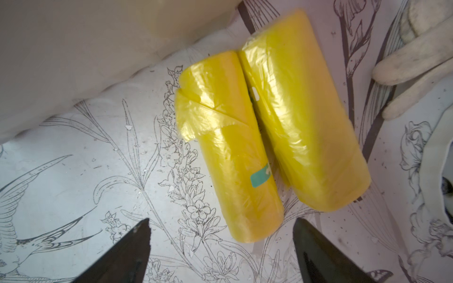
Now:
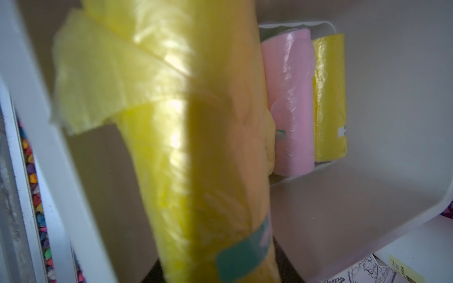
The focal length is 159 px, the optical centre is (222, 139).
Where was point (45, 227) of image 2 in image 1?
out of view
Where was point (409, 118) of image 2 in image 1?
out of view
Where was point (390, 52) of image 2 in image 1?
out of view
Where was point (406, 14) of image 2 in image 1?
out of view
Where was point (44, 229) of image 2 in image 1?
out of view
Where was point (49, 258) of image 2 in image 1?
out of view
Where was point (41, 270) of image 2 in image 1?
out of view
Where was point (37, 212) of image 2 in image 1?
out of view
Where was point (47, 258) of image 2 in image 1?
out of view
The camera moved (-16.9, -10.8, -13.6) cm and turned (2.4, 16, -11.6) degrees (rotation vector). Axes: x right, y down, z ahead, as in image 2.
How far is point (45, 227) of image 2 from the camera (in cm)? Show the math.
Match in image 1: out of view, so can't triangulate
Estimated depth ≈ 18.8 cm
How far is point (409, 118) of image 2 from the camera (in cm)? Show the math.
Match in image 1: out of view, so can't triangulate
Estimated depth ≈ 16.9 cm
